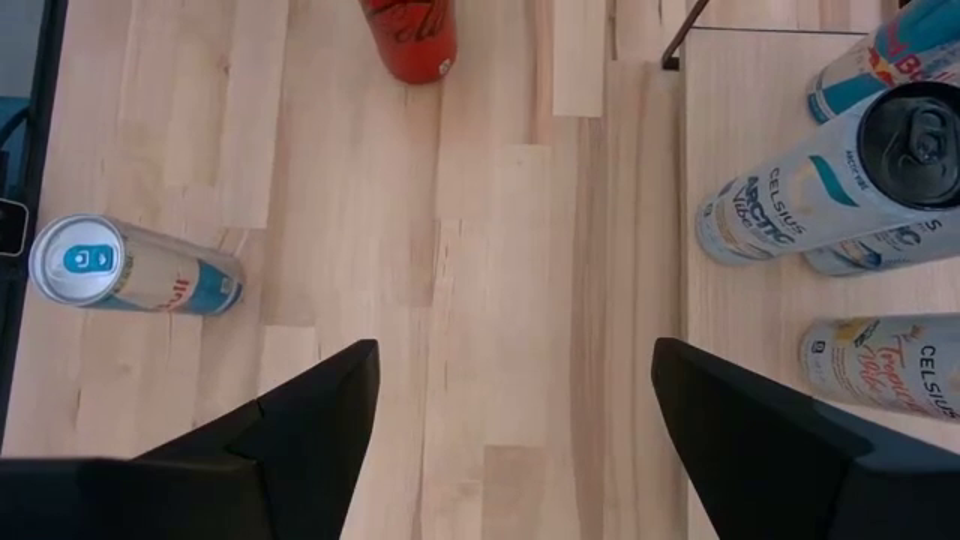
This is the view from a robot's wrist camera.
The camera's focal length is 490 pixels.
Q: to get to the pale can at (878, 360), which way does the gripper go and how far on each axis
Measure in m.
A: 0.212 meters to the right / 0.083 meters down / 0.137 meters forward.
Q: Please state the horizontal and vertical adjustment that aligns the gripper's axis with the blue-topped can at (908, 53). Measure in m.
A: 0.232 meters to the right / 0.077 meters up.
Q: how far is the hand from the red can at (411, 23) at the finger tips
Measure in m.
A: 0.295 meters.
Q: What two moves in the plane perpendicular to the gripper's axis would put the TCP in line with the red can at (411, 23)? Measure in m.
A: 0.055 meters to the left / 0.100 meters up.
